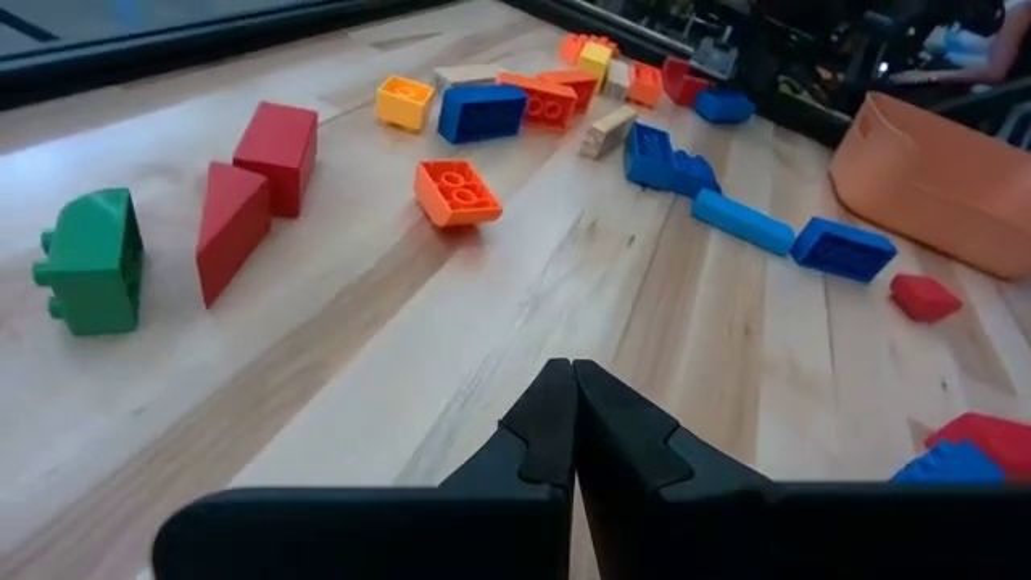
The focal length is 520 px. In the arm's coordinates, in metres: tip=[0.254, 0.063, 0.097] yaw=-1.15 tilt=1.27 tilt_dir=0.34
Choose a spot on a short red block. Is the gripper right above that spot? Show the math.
Short red block: at (922, 297)
Going straight down, the gripper lands at: (476, 573)
Gap right in the picture ≈ 0.283 m
Gap up in the picture ≈ 0.199 m
Picture right, in the arm's axes = (cos(yaw), sin(yaw)) = (cos(-1.15), sin(-1.15)) = (0.408, -0.913)
Picture up, in the arm's axes = (-sin(yaw), cos(yaw)) = (0.913, 0.408)
Move = gap right × picture right + gap up × picture up = 0.283 × (0.408, -0.913) + 0.199 × (0.913, 0.408) = (0.297, -0.177) m
Target = tip + move = (0.254, 0.063) + (0.297, -0.177) = (0.551, -0.114) m
Distance to move = √(0.297² + (-0.177)²) = 0.346 m
Lined up (within 0.02 m)? 0.346 ≥ 0.02, so no
